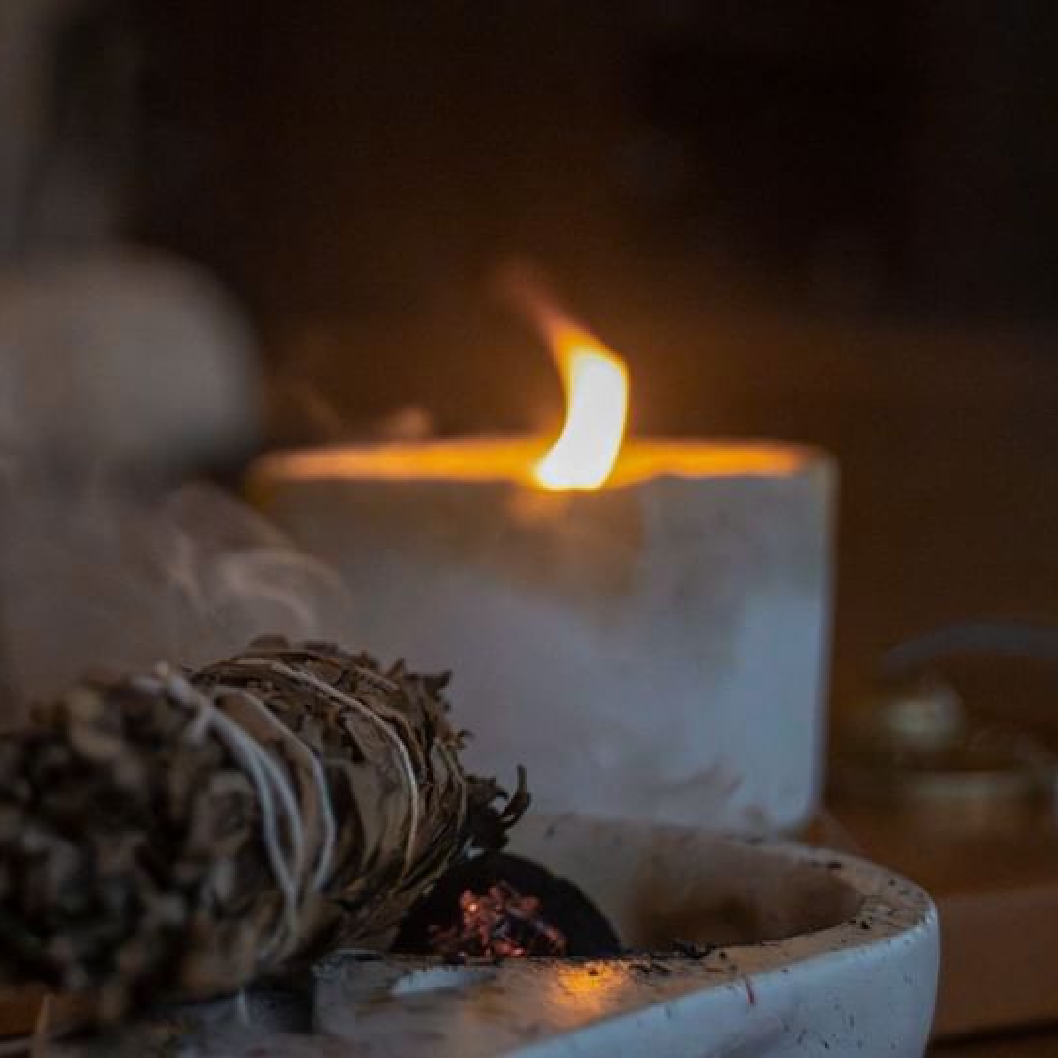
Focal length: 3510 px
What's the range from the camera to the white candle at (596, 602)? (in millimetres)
The depth is 564 mm.
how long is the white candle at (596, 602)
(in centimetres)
Around 10 cm, longest side.
